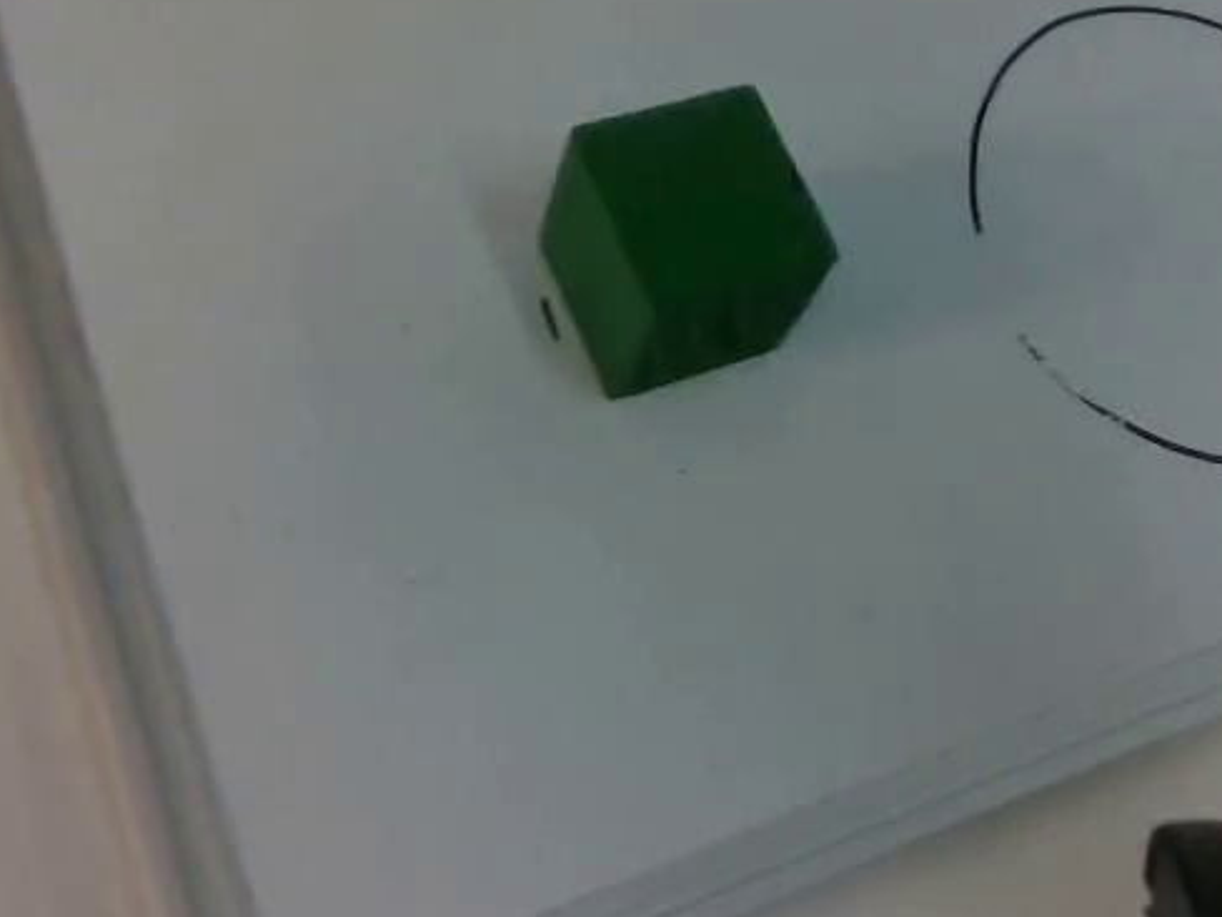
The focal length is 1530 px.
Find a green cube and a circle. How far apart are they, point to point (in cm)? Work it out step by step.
Green cube: at (689, 241), depth ≈ 34.7 cm
Circle: at (1203, 234), depth ≈ 45.5 cm
Difference in the image plane ≈ 15.1 cm
Depth difference = 45.5 - 34.7 = 10.8 cm
Total distance = sqrt(difference in the image plane^2 + depth difference^2) = sqrt(15.1^2 + 10.8^2) = 18.6 cm
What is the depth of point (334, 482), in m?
0.361
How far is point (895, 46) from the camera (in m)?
0.454
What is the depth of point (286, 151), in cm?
39.3
